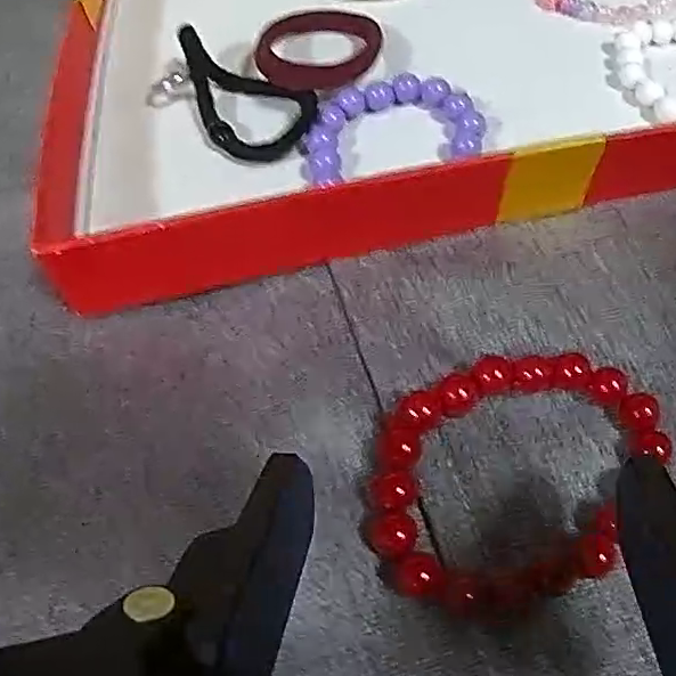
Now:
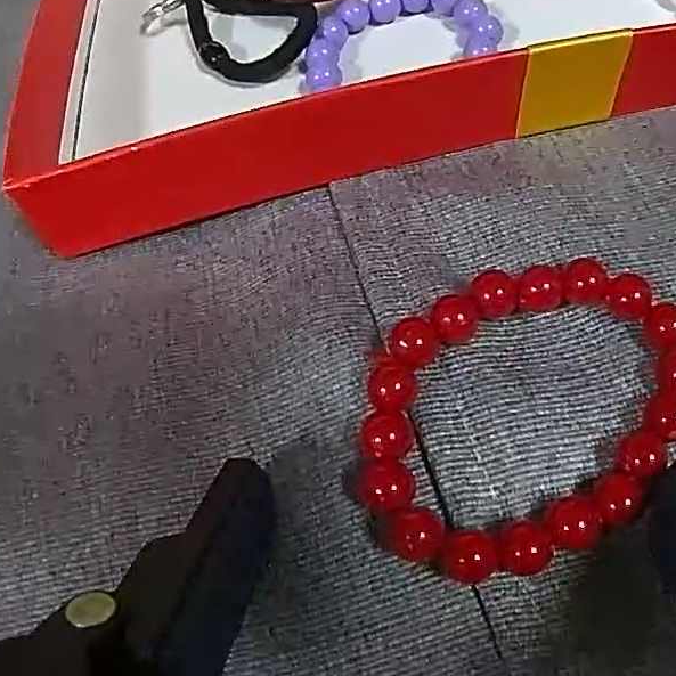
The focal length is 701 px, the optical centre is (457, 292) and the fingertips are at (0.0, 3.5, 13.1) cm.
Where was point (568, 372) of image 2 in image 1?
[553, 446]
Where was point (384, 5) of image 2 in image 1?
[378, 95]
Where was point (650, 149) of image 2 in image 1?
[616, 237]
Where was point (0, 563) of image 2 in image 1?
[31, 596]
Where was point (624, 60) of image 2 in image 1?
[596, 161]
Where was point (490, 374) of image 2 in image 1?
[485, 444]
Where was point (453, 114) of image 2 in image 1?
[443, 206]
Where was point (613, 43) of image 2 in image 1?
[589, 148]
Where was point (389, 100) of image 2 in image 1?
[387, 194]
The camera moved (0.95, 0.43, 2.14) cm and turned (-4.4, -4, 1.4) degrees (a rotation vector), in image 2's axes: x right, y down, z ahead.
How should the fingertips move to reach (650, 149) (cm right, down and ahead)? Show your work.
Match in image 1: (616, 237)
Lens distortion: too large to triangulate
Depth by eye ≈ 16.6 cm
Right of the camera ≈ 4.8 cm
Down from the camera ≈ -3.5 cm
From the fingertips = (right, down, depth) - fingertips = (4.8, -3.5, 16.6) - (0.0, 3.5, 13.1) = (4.8, -7.0, 3.5) cm
Between the fingers? no
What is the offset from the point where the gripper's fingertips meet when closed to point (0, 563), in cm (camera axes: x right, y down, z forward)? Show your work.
Match in image 1: (31, 596)
Lens distortion: too large to triangulate
Depth by eye ≈ 11.2 cm
Right of the camera ≈ -9.2 cm
Down from the camera ≈ 5.5 cm
From the fingertips = (right, down, depth) - fingertips = (-9.2, 5.5, 11.2) - (0.0, 3.5, 13.1) = (-9.2, 2.0, -1.9) cm
Between the fingers? no
